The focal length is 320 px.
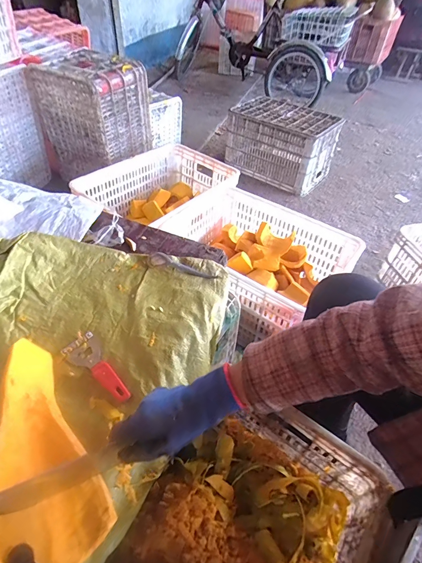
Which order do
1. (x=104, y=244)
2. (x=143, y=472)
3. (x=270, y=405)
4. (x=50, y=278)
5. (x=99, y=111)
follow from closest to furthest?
(x=270, y=405), (x=143, y=472), (x=50, y=278), (x=104, y=244), (x=99, y=111)

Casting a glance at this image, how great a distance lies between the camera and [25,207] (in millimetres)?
816

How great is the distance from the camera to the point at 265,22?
7.369ft

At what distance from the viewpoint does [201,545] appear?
56.5cm

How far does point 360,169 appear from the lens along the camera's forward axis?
1.90 meters

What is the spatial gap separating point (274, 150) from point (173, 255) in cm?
118.4

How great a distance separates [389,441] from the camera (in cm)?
43.5

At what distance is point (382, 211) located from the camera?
5.359 ft

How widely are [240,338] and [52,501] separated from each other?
686 millimetres

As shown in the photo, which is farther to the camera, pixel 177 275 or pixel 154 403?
pixel 177 275

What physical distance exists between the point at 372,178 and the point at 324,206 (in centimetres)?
41.6

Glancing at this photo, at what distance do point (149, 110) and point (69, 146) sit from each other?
0.39 meters

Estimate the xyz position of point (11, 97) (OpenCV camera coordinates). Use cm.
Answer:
(-78.9, -72.7, 125.6)

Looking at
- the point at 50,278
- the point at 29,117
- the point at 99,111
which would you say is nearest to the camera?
the point at 50,278

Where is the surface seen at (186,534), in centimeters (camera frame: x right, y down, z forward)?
(-4.4, 44.7, 56.1)

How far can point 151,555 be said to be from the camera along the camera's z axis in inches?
21.95

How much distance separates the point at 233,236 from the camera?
3.860ft

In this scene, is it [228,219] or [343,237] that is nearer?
[343,237]

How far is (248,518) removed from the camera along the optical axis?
2.067 ft

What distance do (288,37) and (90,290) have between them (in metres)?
2.25

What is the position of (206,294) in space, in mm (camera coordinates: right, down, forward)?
(-9, 27, 678)

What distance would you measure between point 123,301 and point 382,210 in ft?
4.96

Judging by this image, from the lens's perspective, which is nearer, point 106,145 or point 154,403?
point 154,403
